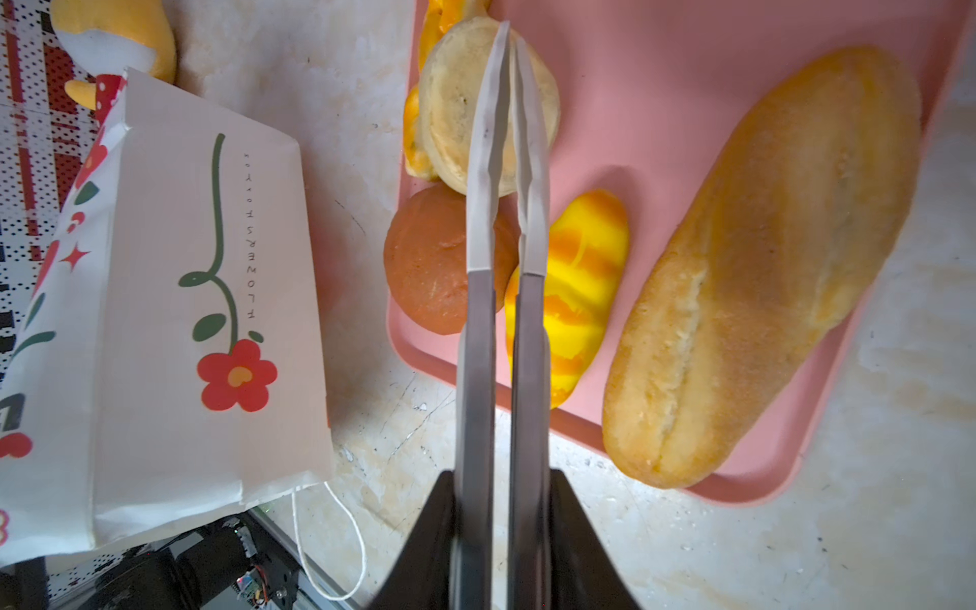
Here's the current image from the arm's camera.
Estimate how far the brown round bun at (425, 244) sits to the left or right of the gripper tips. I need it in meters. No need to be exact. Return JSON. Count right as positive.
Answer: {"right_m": -0.04}
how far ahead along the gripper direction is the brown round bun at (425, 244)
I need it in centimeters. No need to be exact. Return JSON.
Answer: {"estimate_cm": 13}
